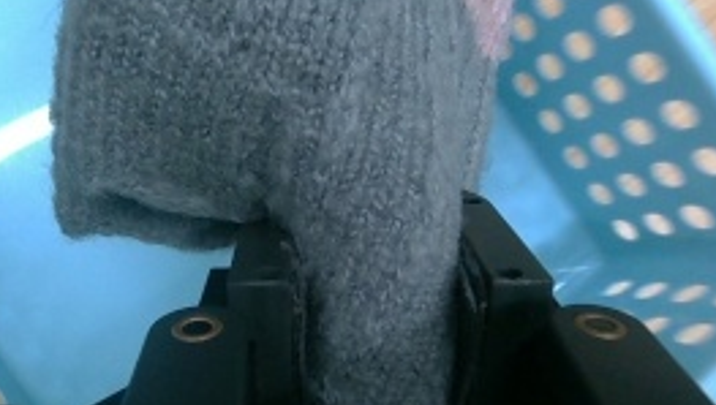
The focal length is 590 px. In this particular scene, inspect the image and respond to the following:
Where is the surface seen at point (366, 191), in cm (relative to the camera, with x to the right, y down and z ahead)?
(0.1, -0.1, 8.1)

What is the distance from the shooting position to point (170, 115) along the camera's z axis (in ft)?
0.28

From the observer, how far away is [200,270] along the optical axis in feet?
0.65

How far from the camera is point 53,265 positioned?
190mm

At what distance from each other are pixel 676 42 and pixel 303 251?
118 mm

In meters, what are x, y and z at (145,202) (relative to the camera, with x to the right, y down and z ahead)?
(-0.034, 0.000, 0.093)

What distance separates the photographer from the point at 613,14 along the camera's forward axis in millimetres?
162

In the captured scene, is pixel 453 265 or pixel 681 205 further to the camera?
pixel 681 205

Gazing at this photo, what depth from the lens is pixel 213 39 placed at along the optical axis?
8.3 centimetres

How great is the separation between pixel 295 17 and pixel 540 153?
0.16 metres

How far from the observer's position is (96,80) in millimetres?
86

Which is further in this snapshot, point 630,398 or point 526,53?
point 526,53

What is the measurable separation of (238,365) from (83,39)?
0.177 ft

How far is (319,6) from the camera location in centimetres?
8.2

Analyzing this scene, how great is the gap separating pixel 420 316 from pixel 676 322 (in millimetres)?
122

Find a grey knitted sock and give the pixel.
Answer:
(292, 96)

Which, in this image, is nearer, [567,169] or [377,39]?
[377,39]

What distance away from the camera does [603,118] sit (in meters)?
0.19
